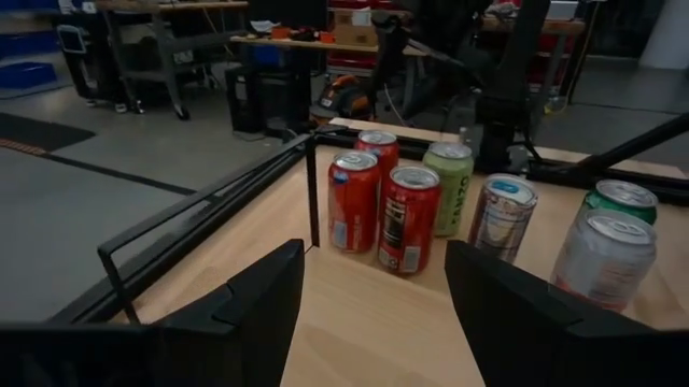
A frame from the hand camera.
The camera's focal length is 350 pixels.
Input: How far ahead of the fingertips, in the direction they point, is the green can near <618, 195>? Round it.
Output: 24 centimetres.
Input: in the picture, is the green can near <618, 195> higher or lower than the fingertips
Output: Higher.
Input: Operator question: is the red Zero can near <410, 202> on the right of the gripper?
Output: Yes.
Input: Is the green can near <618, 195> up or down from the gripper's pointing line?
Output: Down.
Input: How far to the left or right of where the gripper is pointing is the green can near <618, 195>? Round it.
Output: Right by 27 centimetres.
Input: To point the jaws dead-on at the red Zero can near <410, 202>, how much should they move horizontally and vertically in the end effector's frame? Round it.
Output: Right by 6 centimetres, down by 8 centimetres.
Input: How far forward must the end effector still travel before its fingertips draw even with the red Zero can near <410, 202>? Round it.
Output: 25 centimetres.
